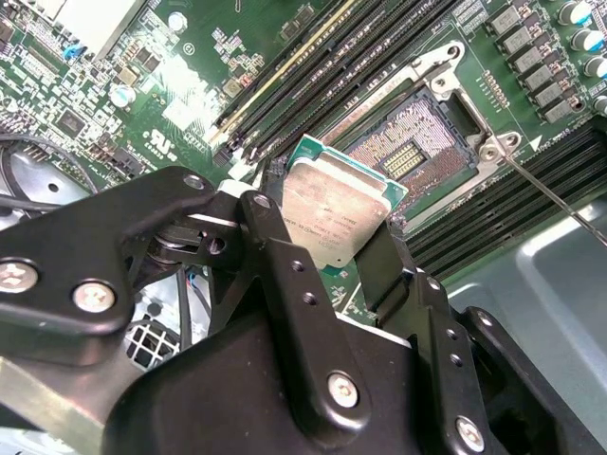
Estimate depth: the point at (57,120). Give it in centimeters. 19.0 centimeters
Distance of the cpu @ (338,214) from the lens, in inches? 5.8 inches
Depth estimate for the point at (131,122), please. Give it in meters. 0.190 meters
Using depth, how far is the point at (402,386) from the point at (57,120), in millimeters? 203 millimeters
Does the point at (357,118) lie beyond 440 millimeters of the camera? Nope
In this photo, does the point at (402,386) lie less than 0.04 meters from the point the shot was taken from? Nope
